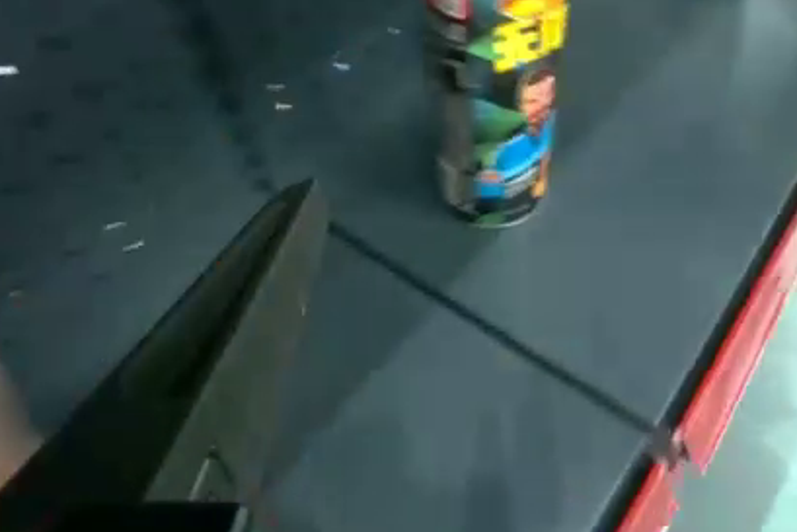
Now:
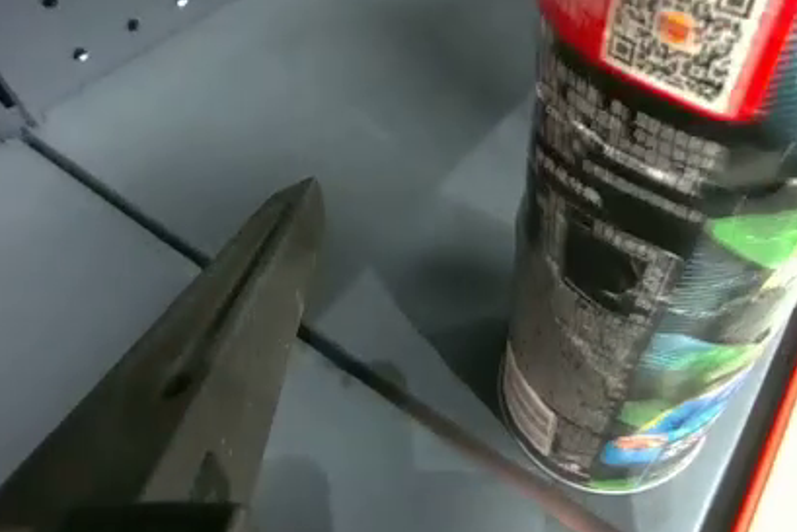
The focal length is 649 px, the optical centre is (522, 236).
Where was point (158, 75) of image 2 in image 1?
[341, 147]
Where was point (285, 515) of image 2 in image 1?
[446, 400]
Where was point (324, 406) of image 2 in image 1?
[462, 345]
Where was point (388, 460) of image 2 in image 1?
[500, 374]
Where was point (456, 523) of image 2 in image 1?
[539, 406]
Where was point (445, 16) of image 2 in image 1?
hidden
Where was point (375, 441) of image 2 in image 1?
[491, 364]
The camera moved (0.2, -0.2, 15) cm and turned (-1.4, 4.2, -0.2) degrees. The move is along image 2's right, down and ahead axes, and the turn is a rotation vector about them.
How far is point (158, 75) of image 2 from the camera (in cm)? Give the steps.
Same point in image 1: (341, 147)
Lens distortion: small
Without the rotation = (341, 147) rotated by (1.4, -4.2, 0.2) degrees = (288, 128)
Parallax in x = 288 - 158 = 130 px
Pixels from centre = 288 - 522 = -234 px
Depth = (focal length * move right - pixels from centre * move ahead) / parallax = (649 * 0.2 - (-234) * 15) / 130 = (129.8 - (-3510)) / 130 = 3639.8 / 130 = 28.0 cm
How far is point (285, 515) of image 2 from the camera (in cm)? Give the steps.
Same point in image 1: (446, 400)
Lens distortion: small
Without the rotation = (446, 400) rotated by (1.4, -4.2, 0.2) degrees = (397, 385)
Parallax in y = 385 - 515 = -130 px
Pixels from centre = 385 - 236 = 149 px
Depth = (focal length * move down - pixels from centre * move ahead) / parallax = (649 * (-0.2) - 149 * 15) / (-130) = (-129.8 - 2235) / (-130) = -2364.8 / (-130) = 18.2 cm
